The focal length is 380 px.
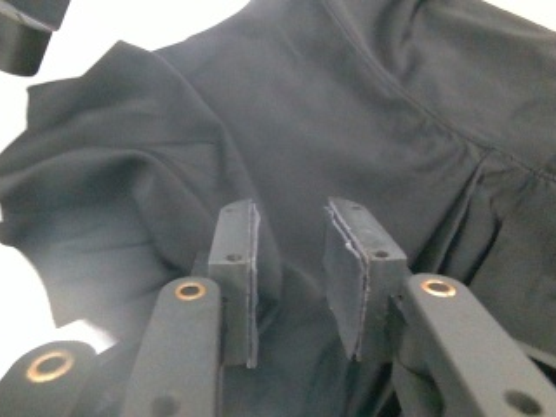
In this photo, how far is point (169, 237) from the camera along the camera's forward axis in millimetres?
151

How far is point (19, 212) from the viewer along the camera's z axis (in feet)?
0.521

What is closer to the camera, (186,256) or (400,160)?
(186,256)

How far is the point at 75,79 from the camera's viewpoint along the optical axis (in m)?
0.196

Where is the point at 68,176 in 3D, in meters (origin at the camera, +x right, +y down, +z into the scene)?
(-0.092, -0.014, 0.161)

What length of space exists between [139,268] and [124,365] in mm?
91

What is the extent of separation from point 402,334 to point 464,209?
11.7cm

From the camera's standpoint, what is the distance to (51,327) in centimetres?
12.0

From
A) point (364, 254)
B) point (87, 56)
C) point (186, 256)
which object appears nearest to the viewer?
point (364, 254)

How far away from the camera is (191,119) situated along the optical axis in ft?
0.628

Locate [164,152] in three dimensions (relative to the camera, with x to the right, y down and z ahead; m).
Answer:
(-0.056, -0.028, 0.182)

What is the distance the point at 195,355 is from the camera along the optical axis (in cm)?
5.4

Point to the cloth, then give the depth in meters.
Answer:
(341, 105), 0.206 meters

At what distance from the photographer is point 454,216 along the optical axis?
0.165 meters

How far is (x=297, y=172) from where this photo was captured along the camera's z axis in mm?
179

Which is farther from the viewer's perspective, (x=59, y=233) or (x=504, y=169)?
(x=504, y=169)

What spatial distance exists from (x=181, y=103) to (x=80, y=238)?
0.280 feet

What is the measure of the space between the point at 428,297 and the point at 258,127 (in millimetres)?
144
